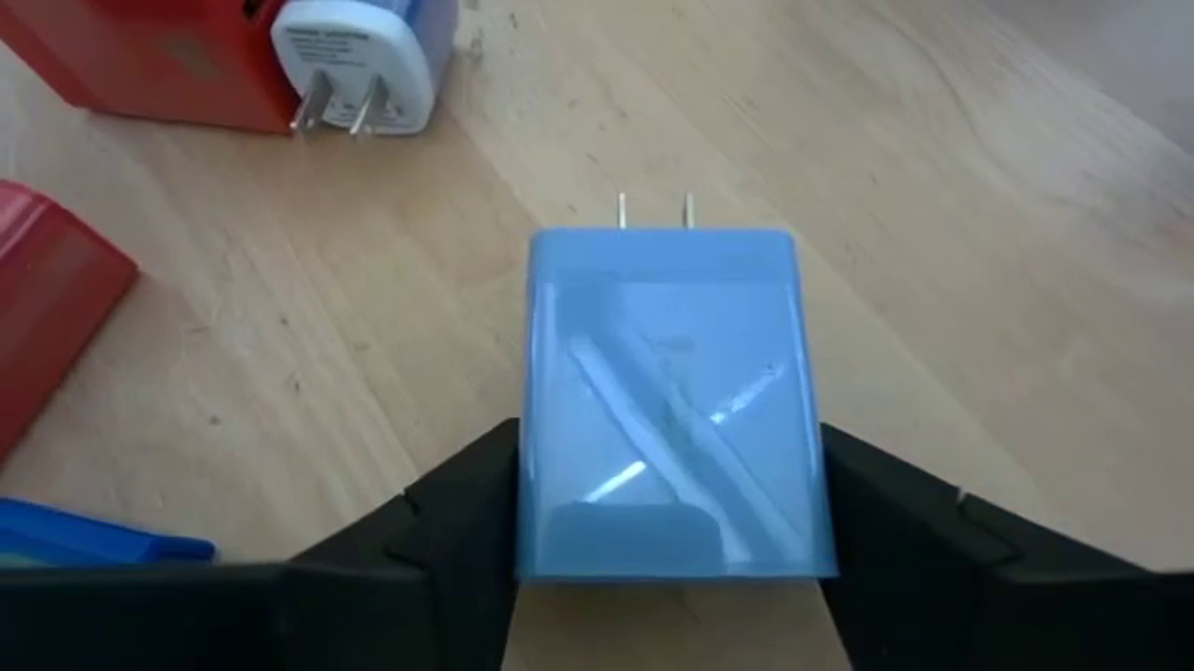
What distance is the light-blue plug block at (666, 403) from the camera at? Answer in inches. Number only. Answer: 3.5
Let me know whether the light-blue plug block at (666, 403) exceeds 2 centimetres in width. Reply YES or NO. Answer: YES
